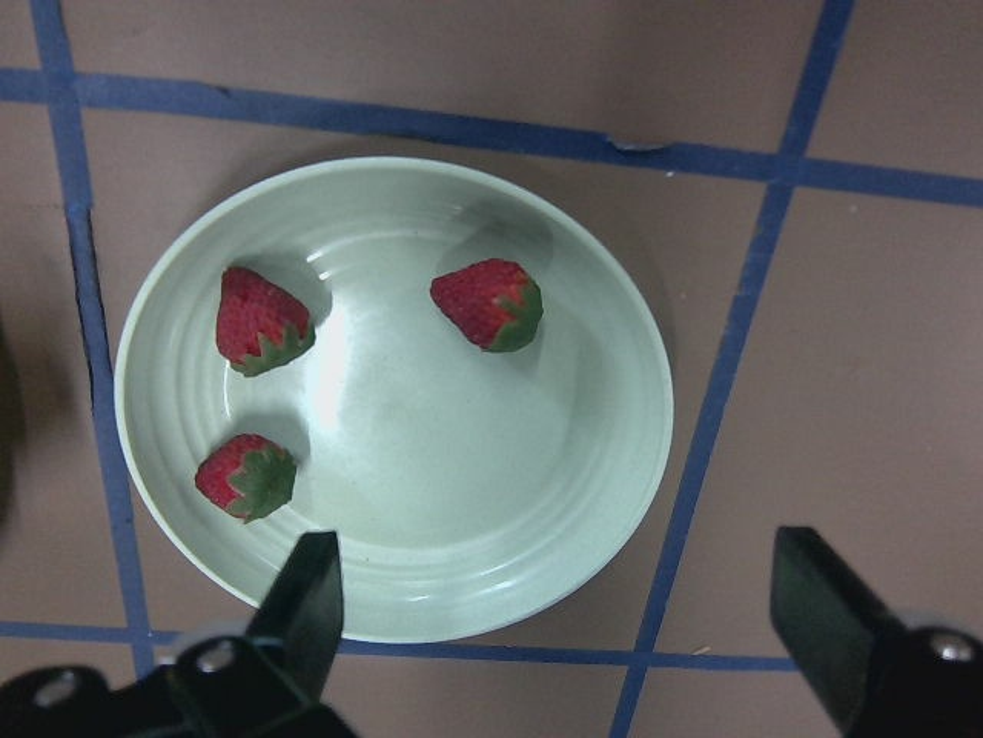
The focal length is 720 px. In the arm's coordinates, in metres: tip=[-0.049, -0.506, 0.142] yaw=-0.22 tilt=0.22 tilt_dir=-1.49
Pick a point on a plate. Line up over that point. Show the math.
Plate: pixel (446, 462)
Going straight down, the gripper lands at: (520, 347)
Error right in the picture ≈ -0.030 m
Error up in the picture ≈ -0.049 m
Picture right, in the arm's axes = (cos(yaw), sin(yaw)) = (cos(-0.22), sin(-0.22)) = (0.976, -0.218)
Picture up, in the arm's axes = (-sin(yaw), cos(yaw)) = (0.218, 0.976)
Move = error right × picture right + error up × picture up = -0.030 × (0.976, -0.218) + (-0.049) × (0.218, 0.976) = (-0.040, -0.041) m
Target = tip + move = (-0.049, -0.506) + (-0.040, -0.041) = (-0.089, -0.547) m
Distance to move = √((-0.040)² + (-0.041)²) = 0.057 m
Lined up to begin with (within 0.02 m)? 0.057 ≥ 0.02, so no
